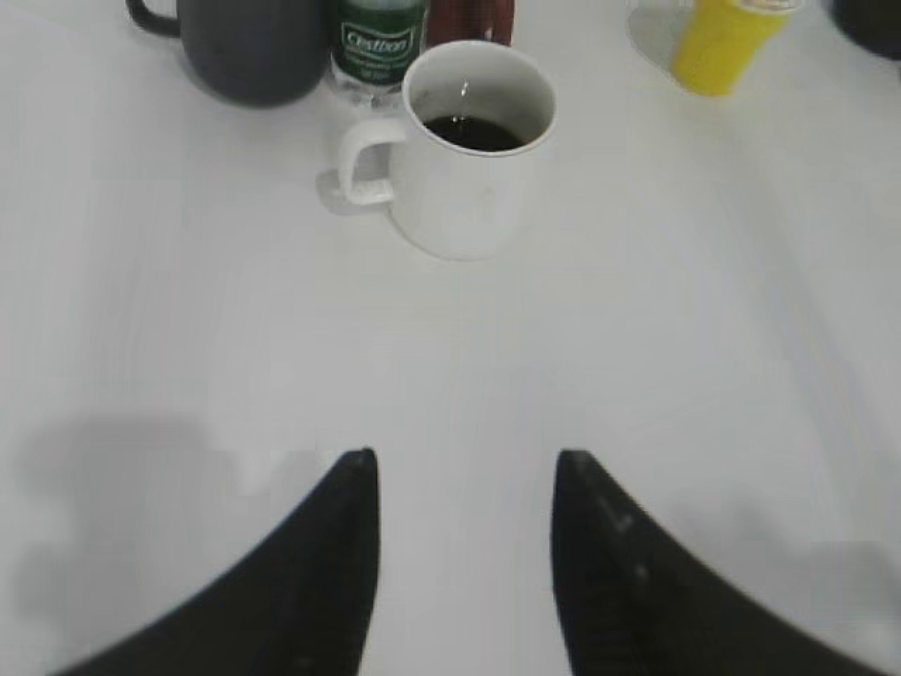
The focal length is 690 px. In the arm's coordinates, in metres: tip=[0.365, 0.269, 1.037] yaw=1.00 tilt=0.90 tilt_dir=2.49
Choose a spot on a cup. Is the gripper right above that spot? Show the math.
Cup: pixel (455, 190)
Spot straight below the gripper: (407, 642)
Gap right in the image ≈ 0.012 m
Gap up in the image ≈ 0.203 m
Image right, in the arm's axes = (cos(yaw), sin(yaw)) = (cos(1.00), sin(1.00)) = (0.540, 0.841)
Image up, in the arm's axes = (-sin(yaw), cos(yaw)) = (-0.841, 0.540)
Move = gap right × image right + gap up × image up = 0.012 × (0.540, 0.841) + 0.203 × (-0.841, 0.540) = (-0.164, 0.120) m
New position = tip + move = (0.365, 0.269) + (-0.164, 0.120) = (0.201, 0.389) m
Length of the move = √((-0.164)² + 0.120²) = 0.203 m
Lined up (within 0.02 m)? 0.203 ≥ 0.02, so no
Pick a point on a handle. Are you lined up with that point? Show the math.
Handle: pixel (373, 133)
Spot straight below the gripper: (407, 642)
Gap right in the image ≈ -0.031 m
Gap up in the image ≈ 0.224 m
Image right, in the arm's axes = (cos(yaw), sin(yaw)) = (cos(1.00), sin(1.00)) = (0.540, 0.841)
Image up, in the arm's axes = (-sin(yaw), cos(yaw)) = (-0.841, 0.540)
Move = gap right × image right + gap up × image up = -0.031 × (0.540, 0.841) + 0.224 × (-0.841, 0.540) = (-0.205, 0.095) m
New position = tip + move = (0.365, 0.269) + (-0.205, 0.095) = (0.160, 0.364) m
Length of the move = √((-0.205)² + 0.095²) = 0.226 m
Lined up (within 0.02 m)? 0.226 ≥ 0.02, so no
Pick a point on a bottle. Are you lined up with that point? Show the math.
Bottle: pixel (380, 34)
Spot straight below the gripper: (407, 642)
Gap right in the image ≈ -0.033 m
Gap up in the image ≈ 0.310 m
Image right, in the arm's axes = (cos(yaw), sin(yaw)) = (cos(1.00), sin(1.00)) = (0.540, 0.841)
Image up, in the arm's axes = (-sin(yaw), cos(yaw)) = (-0.841, 0.540)
Move = gap right × image right + gap up × image up = -0.033 × (0.540, 0.841) + 0.310 × (-0.841, 0.540) = (-0.279, 0.140) m
New position = tip + move = (0.365, 0.269) + (-0.279, 0.140) = (0.086, 0.409) m
Length of the move = √((-0.279)² + 0.140²) = 0.312 m
Lined up (within 0.02 m)? 0.312 ≥ 0.02, so no
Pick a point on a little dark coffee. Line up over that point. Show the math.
Little dark coffee: pixel (468, 133)
Spot straight below the gripper: (407, 642)
Gap right in the image ≈ 0.022 m
Gap up in the image ≈ 0.272 m
Image right, in the arm's axes = (cos(yaw), sin(yaw)) = (cos(1.00), sin(1.00)) = (0.540, 0.841)
Image up, in the arm's axes = (-sin(yaw), cos(yaw)) = (-0.841, 0.540)
Move = gap right × image right + gap up × image up = 0.022 × (0.540, 0.841) + 0.272 × (-0.841, 0.540) = (-0.217, 0.165) m
New position = tip + move = (0.365, 0.269) + (-0.217, 0.165) = (0.148, 0.434) m
Length of the move = √((-0.217)² + 0.165²) = 0.273 m
Lined up to begin with (within 0.02 m)? 0.273 ≥ 0.02, so no
